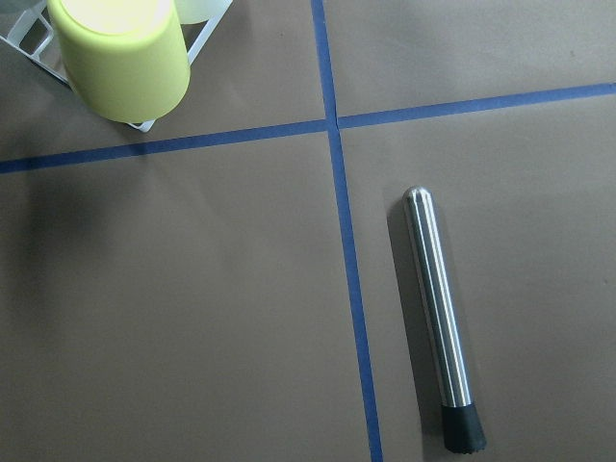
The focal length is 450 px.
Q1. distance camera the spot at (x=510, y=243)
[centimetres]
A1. I'd estimate 36.7 centimetres.

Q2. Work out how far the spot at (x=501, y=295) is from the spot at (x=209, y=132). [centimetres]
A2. Around 27.4 centimetres, point to point.

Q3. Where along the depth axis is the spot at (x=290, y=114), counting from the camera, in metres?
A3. Looks like 0.367 metres.

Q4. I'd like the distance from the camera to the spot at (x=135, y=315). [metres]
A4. About 0.362 metres from the camera.

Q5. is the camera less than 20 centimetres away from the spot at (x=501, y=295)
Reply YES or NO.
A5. NO.

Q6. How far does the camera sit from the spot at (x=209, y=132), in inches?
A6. Roughly 14.4 inches from the viewpoint.

